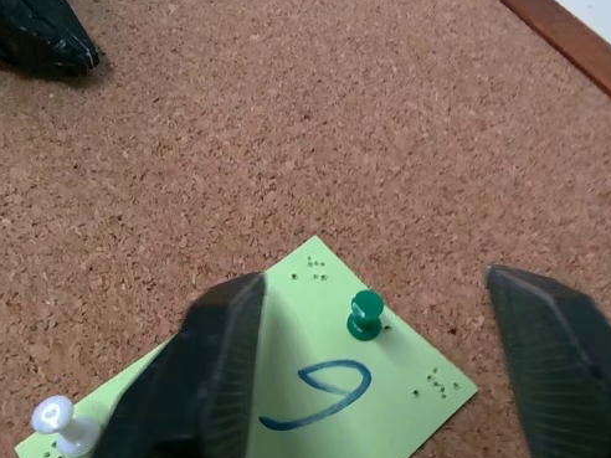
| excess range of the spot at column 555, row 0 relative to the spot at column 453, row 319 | 77 millimetres |
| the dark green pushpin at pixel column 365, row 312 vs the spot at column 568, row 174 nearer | the dark green pushpin at pixel column 365, row 312 |
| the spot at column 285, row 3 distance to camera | 185 millimetres |
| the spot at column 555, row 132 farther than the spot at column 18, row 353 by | 38 millimetres |
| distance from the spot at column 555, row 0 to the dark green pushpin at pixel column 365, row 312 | 164 millimetres |
